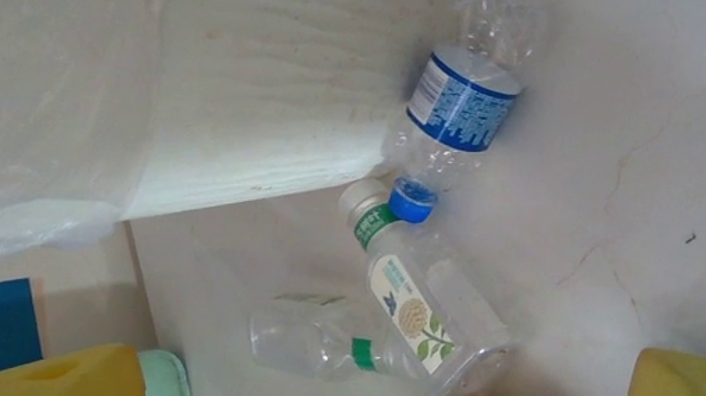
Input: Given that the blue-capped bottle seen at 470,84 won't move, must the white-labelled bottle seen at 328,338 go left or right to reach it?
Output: Right.
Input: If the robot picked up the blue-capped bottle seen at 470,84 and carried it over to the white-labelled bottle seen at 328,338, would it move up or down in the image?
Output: Down.
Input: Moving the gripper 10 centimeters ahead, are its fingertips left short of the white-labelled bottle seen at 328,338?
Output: Yes.
